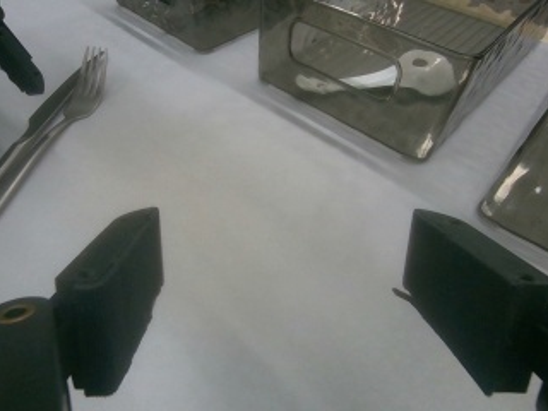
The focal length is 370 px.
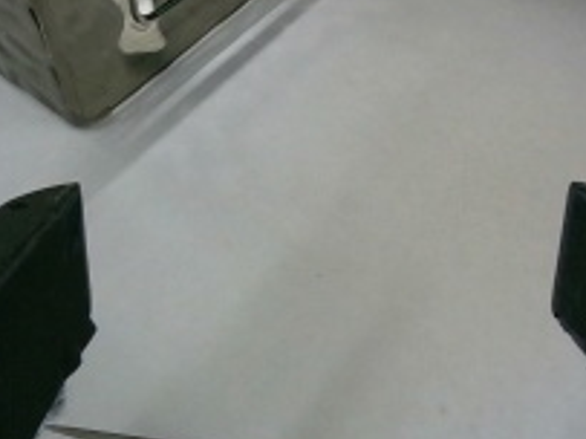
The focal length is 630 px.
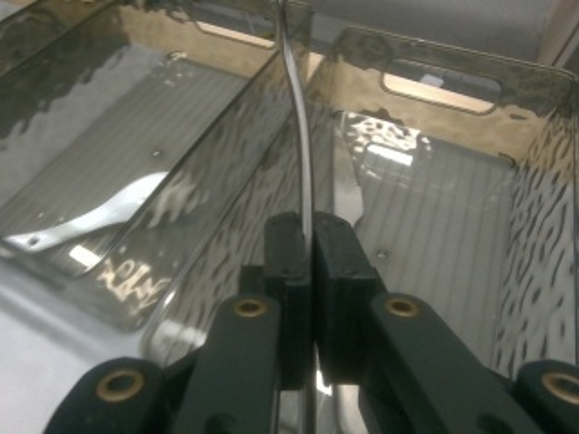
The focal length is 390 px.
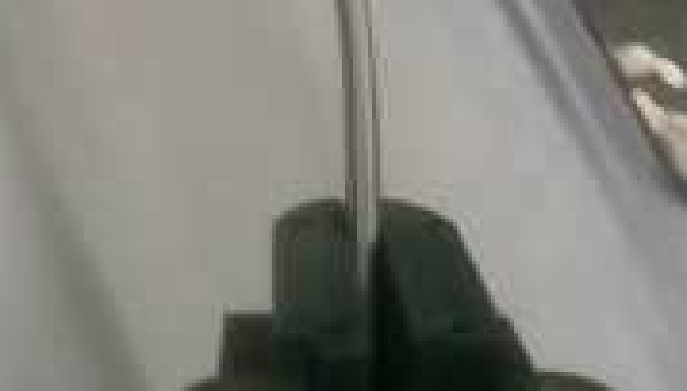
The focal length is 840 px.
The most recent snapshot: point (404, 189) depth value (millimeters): 183
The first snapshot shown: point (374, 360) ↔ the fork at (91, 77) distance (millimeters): 270
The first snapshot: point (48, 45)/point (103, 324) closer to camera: point (103, 324)
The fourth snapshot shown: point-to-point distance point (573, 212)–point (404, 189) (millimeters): 49
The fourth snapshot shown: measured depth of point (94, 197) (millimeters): 147
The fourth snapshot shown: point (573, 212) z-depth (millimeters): 207
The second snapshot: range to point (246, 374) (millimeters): 194
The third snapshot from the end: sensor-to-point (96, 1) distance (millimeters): 203
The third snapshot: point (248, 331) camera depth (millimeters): 63
